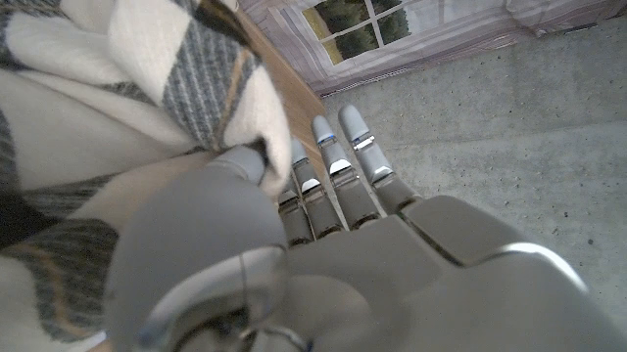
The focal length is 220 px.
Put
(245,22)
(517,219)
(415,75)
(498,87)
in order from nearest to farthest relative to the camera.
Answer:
(245,22) < (517,219) < (498,87) < (415,75)

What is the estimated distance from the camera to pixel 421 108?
24.84 inches

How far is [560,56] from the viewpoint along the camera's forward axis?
1.653 ft

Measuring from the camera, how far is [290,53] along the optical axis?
0.56 m

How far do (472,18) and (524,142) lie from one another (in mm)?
287

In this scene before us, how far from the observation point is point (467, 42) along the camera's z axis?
1.675ft

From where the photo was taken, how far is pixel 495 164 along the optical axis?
0.53 metres

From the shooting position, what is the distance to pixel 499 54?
56.1 centimetres

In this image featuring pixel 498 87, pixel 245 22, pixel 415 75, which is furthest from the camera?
pixel 415 75

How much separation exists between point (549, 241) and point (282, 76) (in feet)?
2.24

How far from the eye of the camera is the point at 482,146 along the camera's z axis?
54.8 centimetres

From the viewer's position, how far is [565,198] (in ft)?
1.52

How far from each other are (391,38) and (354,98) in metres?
0.24

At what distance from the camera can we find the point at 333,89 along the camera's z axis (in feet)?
2.27

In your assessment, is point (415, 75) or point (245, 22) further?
point (415, 75)

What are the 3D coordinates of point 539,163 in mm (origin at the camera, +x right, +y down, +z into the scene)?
(520, -36, 493)

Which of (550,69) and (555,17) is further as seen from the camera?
(550,69)

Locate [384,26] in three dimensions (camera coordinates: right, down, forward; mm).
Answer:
(166, -310, 478)

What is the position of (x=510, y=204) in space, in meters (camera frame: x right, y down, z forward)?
(0.467, 0.051, 0.504)

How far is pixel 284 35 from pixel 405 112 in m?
0.39

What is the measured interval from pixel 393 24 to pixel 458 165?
355 mm

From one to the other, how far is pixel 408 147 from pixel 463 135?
13.4 cm

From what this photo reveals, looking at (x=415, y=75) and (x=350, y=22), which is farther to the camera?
(x=415, y=75)
